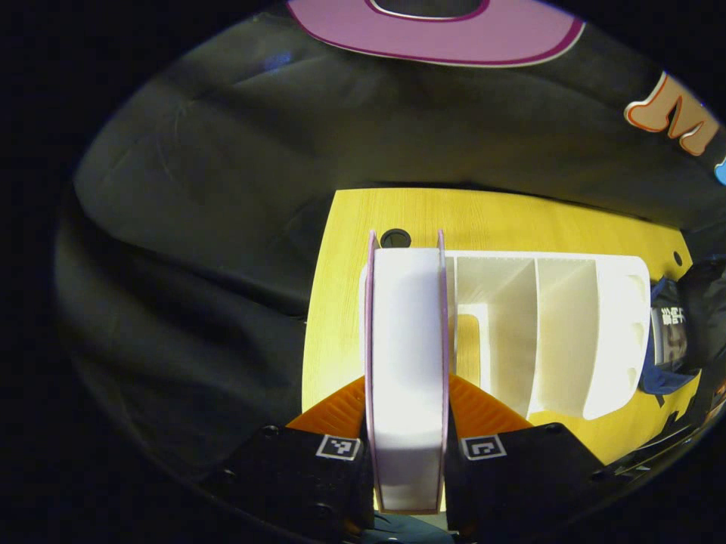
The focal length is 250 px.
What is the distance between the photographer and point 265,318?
664 millimetres

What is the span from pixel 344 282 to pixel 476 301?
226 millimetres

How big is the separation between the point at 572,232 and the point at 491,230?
0.632 ft

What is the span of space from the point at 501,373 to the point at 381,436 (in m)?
0.269

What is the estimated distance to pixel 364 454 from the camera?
0.215 feet

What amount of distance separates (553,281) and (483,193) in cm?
26.8

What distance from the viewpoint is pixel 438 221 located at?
42.6 cm

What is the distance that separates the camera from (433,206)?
436 mm

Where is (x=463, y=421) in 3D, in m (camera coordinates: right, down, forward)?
(0.040, 0.076, 0.081)

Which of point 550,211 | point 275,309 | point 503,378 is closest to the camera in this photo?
point 503,378

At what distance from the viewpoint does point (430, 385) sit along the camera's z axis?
10.0 centimetres

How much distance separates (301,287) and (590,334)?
0.639m

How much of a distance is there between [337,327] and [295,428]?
319 millimetres

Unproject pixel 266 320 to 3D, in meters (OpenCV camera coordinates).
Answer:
(-0.289, 0.159, 0.663)

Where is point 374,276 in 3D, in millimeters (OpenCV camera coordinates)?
(6, 2, 126)

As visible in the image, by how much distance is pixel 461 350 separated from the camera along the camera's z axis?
13.47 inches

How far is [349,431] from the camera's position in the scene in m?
0.082

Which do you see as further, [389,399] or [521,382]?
[521,382]

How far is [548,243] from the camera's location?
362mm

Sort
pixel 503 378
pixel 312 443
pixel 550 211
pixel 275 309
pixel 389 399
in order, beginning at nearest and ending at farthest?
1. pixel 312 443
2. pixel 389 399
3. pixel 503 378
4. pixel 550 211
5. pixel 275 309

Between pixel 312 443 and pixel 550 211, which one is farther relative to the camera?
pixel 550 211

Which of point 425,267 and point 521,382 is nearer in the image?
point 425,267

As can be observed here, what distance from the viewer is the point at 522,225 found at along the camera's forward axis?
38.5cm
